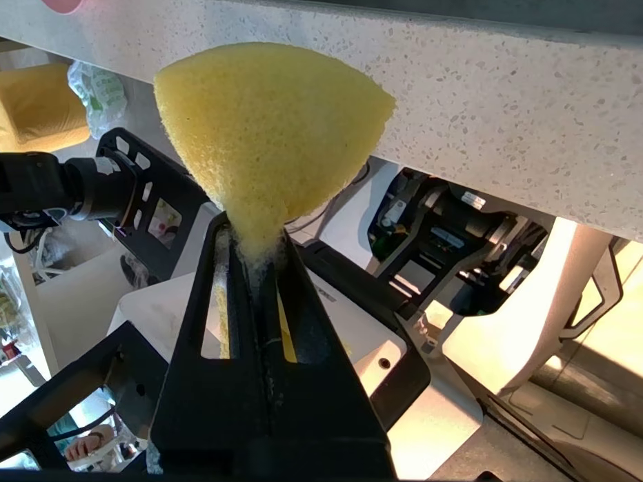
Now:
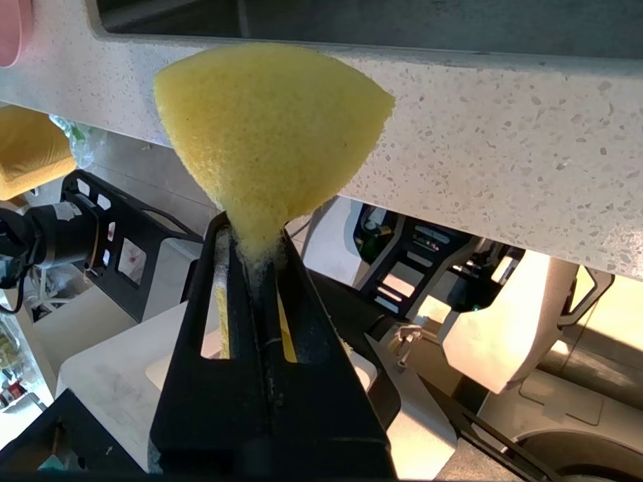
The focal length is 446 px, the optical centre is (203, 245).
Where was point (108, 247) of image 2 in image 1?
[141, 208]
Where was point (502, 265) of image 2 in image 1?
[511, 275]
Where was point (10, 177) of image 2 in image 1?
[23, 140]
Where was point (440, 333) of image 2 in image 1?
[440, 337]
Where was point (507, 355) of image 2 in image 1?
[506, 361]
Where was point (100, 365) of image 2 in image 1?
[156, 304]
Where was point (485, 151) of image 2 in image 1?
[571, 128]
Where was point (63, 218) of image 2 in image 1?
[102, 172]
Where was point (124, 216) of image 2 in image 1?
[162, 176]
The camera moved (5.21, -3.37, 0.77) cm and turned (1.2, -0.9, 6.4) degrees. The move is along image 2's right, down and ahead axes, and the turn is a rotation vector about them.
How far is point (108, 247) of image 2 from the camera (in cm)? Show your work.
Same point in image 1: (141, 208)
Lens distortion: small
With the camera's turn undone = (141, 208) rotated by (-1.2, 0.9, -6.4) degrees = (145, 224)
Parallax in x = 145 - 108 = 37 px
Pixels from centre = 145 - 203 = -58 px
Depth = (focal length × move right - pixels from centre × move ahead) / parallax = (446 × 5.21 - (-58) × 0.77) / 37 = (2323.66 - (-44.66)) / 37 = 2368.32 / 37 = 64.0 cm
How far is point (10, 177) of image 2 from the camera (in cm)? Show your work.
Same point in image 1: (23, 140)
Lens distortion: small
With the camera's turn undone = (23, 140) rotated by (-1.2, 0.9, -6.4) degrees = (22, 170)
Parallax in x = 22 - 10 = 12 px
Pixels from centre = 22 - 203 = -181 px
Depth = (focal length × move right - pixels from centre × move ahead) / parallax = (446 × 5.21 - (-181) × 0.77) / 12 = (2323.66 - (-139.37)) / 12 = 2463.03 / 12 = 205.3 cm
